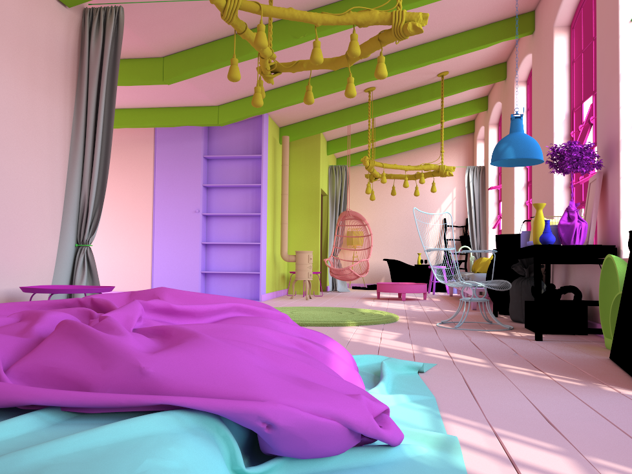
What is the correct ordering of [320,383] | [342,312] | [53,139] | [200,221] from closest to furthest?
[320,383], [53,139], [342,312], [200,221]

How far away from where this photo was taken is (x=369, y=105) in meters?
9.50

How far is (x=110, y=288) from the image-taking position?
3.82 meters

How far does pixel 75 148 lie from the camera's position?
183 inches

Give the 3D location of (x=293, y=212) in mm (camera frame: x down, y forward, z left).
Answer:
(-490, 11293, 440)

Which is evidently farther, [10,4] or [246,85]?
[246,85]

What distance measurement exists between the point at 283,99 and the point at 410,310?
11.5 ft

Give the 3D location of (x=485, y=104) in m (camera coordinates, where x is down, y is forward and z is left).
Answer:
(-2.73, 11.91, -3.51)

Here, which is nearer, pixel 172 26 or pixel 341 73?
pixel 172 26

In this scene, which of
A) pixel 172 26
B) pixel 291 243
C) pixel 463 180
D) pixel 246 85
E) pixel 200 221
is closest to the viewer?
pixel 172 26

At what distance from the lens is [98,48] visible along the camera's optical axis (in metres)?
4.70

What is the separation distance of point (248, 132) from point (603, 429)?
7.95m

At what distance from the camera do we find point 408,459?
1.87 m

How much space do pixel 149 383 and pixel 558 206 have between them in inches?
250

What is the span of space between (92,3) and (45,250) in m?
2.34

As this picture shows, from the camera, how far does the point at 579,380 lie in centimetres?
320

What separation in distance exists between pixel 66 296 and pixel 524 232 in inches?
176

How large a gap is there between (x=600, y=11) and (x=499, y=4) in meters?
2.26

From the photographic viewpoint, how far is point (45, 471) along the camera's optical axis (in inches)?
45.7

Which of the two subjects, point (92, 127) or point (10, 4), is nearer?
point (10, 4)

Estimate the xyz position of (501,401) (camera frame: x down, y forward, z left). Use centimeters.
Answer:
(77, 269, -87)

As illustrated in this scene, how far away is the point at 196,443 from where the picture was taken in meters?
1.44

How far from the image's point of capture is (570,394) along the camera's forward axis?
2.85 metres
